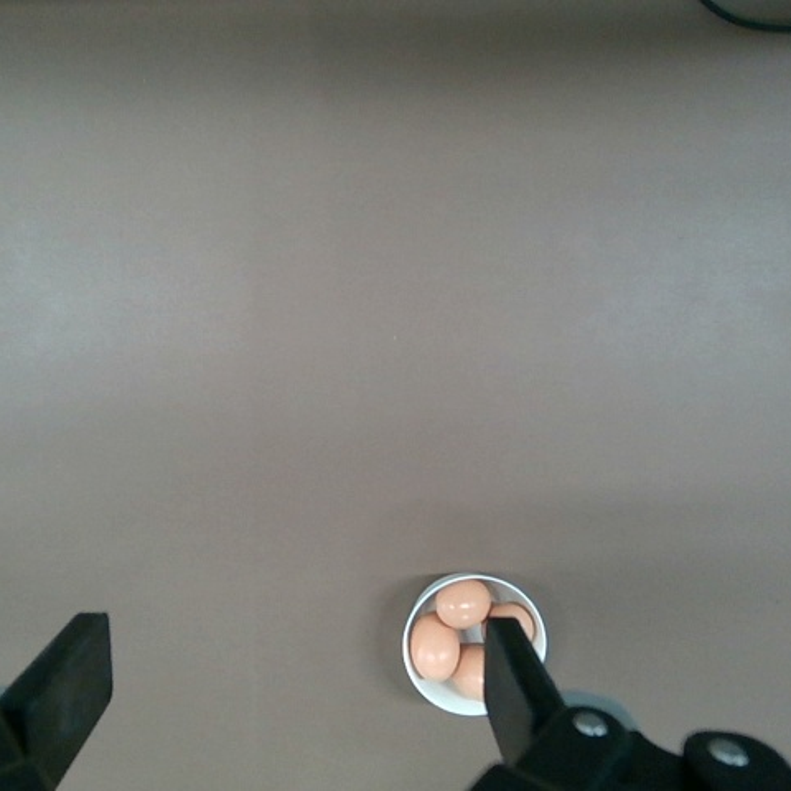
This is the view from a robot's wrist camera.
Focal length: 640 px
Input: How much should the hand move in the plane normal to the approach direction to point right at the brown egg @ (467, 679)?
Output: Go 11.1 cm to the right and 20.4 cm down.
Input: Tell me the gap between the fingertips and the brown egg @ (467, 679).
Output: Something like 39.6 cm.
